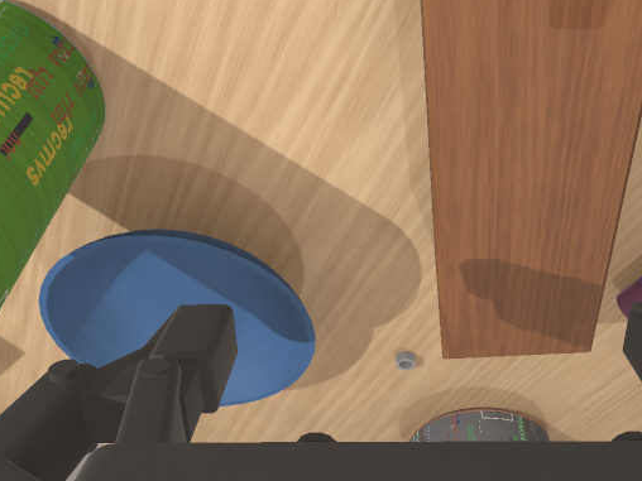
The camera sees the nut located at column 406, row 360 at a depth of 13 in.
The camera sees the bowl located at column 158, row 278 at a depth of 12 in.
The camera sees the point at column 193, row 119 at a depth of 9 in.
